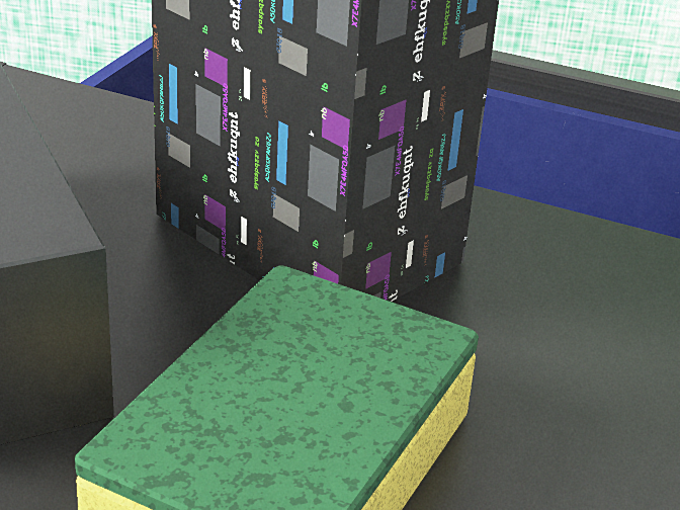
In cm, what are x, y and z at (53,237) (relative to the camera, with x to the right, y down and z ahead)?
(-7.5, -0.5, 32.6)

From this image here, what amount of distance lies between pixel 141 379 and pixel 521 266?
0.143m

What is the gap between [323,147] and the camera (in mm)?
370

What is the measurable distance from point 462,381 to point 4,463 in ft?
0.420

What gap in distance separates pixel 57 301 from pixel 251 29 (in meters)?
0.105

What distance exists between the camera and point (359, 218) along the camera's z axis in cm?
38.0

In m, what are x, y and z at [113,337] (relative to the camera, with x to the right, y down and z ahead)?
(-0.071, 0.026, 0.388)

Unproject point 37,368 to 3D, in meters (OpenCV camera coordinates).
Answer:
(-0.082, 0.031, 0.335)

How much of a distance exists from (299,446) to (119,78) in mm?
355

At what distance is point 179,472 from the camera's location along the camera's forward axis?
0.970 feet

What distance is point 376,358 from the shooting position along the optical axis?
0.338 metres

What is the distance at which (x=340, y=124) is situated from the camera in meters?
0.361

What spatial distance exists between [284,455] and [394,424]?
0.030 meters

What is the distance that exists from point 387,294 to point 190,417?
11.4cm

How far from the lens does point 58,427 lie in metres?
0.349

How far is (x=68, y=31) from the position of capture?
1000 millimetres

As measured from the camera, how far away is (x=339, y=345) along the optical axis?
34.1 cm

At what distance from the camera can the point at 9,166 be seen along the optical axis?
35.6 centimetres
